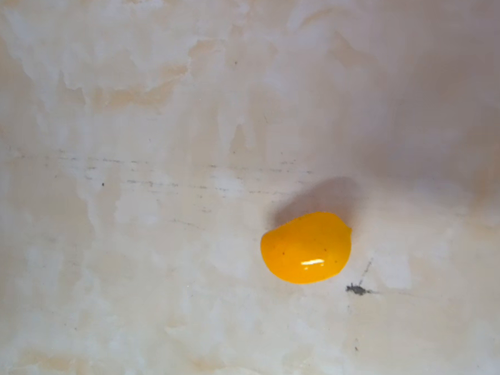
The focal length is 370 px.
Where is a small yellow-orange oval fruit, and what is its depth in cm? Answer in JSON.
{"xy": [307, 246], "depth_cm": 14.8}
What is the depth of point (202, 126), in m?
0.184
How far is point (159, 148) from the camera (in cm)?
19.1
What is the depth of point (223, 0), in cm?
17.9
